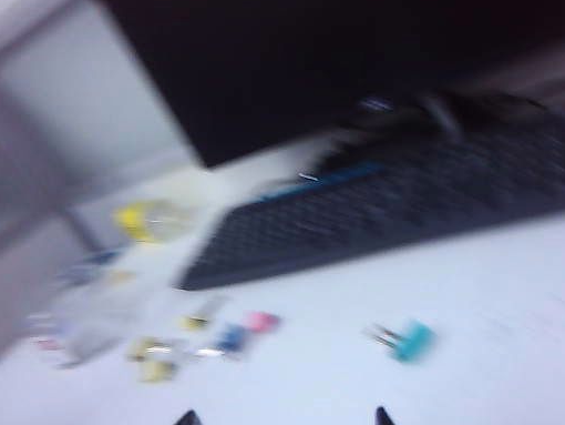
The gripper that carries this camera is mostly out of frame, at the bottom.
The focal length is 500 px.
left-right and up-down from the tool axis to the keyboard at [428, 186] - 8.4 cm to the right, 13.2 cm down
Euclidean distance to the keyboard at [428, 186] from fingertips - 37.8 cm
